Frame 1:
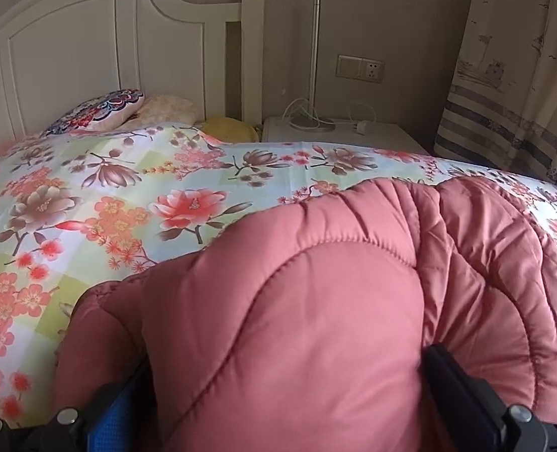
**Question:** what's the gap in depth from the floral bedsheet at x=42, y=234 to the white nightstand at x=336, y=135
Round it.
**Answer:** Close to 72cm.

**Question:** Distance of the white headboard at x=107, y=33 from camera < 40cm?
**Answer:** no

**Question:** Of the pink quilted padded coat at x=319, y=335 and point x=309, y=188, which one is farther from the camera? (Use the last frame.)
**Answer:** Farther: point x=309, y=188

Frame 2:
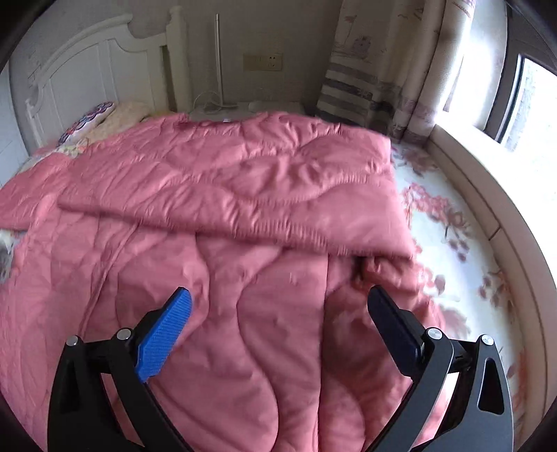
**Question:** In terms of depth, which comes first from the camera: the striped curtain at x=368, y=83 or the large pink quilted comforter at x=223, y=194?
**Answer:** That would be the large pink quilted comforter.

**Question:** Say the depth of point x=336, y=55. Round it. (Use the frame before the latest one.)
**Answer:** It's about 97cm away.

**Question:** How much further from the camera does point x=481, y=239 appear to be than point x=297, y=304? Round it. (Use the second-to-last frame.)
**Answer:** by 5cm

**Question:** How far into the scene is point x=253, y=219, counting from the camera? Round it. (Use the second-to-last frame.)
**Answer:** 10cm or so.

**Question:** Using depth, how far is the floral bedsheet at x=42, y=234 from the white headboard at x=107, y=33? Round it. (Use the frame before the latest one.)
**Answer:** Approximately 103cm.

